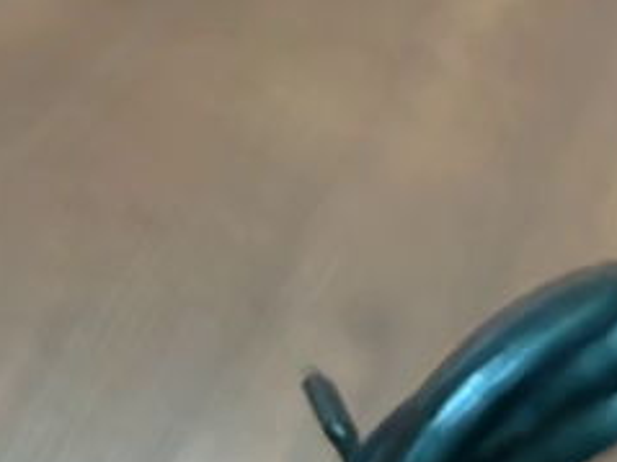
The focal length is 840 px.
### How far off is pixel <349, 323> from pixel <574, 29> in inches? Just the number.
14.6

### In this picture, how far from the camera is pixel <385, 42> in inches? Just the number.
28.0

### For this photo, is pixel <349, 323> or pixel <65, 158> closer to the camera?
pixel <349, 323>

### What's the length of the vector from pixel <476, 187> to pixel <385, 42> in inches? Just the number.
6.8

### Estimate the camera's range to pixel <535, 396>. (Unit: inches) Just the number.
3.9

